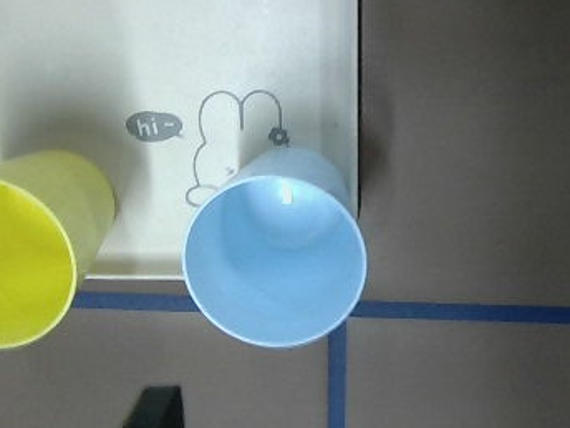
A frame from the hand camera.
How far does the pale blue cup at (274, 246) lie from the point of view of this shot?
Approx. 39.8 centimeters
to reach the pale blue cup at (274, 246) do the jaws go right? Reply YES or NO.
NO
